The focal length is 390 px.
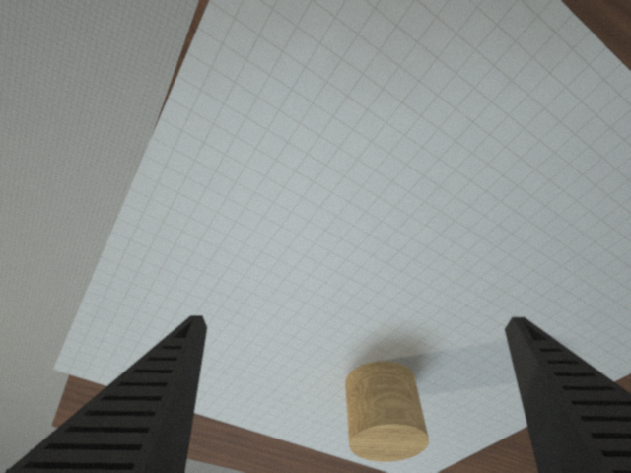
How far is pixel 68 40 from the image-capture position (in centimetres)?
93.1

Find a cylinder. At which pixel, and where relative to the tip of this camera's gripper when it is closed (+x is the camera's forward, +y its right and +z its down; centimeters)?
(385, 413), offset (12.2, 3.2, 8.6)

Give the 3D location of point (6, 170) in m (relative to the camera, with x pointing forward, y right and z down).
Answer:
(1.140, -0.902, -0.191)

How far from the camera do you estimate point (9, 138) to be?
3.541 ft

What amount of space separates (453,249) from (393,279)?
0.125 feet

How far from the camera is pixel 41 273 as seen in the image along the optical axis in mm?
1384

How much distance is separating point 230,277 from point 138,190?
0.071 m

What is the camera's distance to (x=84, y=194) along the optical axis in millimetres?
1188

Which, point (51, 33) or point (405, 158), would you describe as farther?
point (51, 33)

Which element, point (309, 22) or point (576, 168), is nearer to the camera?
point (309, 22)

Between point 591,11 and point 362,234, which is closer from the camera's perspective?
point 591,11

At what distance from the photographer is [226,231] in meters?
0.213

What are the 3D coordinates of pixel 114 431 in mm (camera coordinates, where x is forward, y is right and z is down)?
(98, -50, 49)

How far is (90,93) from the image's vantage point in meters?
1.005

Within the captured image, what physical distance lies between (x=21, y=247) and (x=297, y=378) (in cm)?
141.1

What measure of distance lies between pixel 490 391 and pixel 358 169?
226 millimetres

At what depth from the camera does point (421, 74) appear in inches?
6.43

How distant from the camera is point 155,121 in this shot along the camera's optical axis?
1.050 metres
